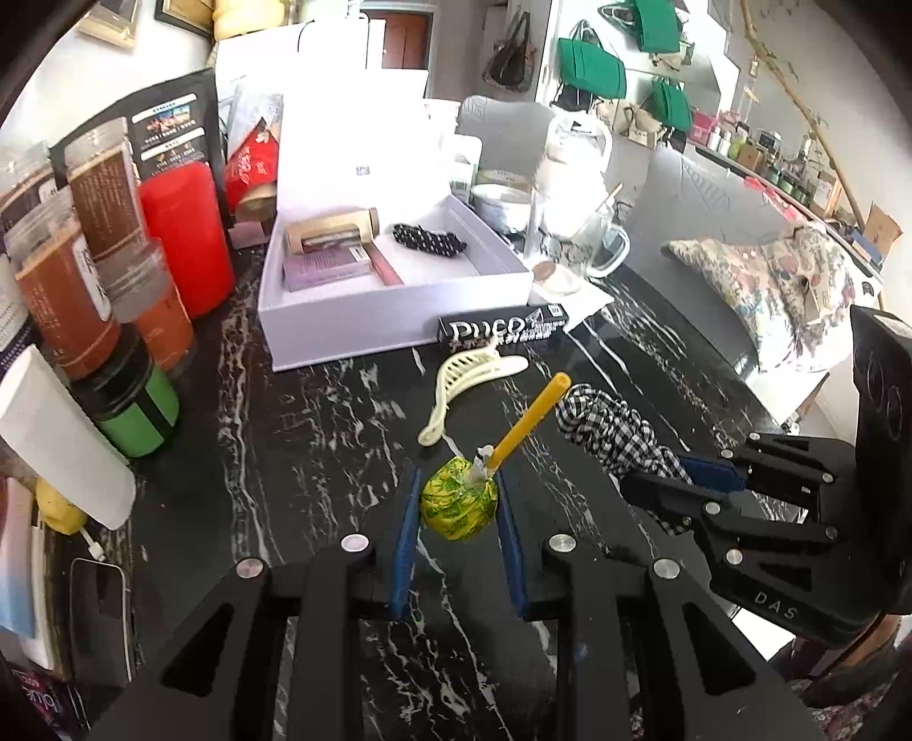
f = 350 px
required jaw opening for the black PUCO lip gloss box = 31mm
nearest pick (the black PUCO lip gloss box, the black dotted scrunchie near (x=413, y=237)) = The black PUCO lip gloss box
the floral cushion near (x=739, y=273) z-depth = 367mm
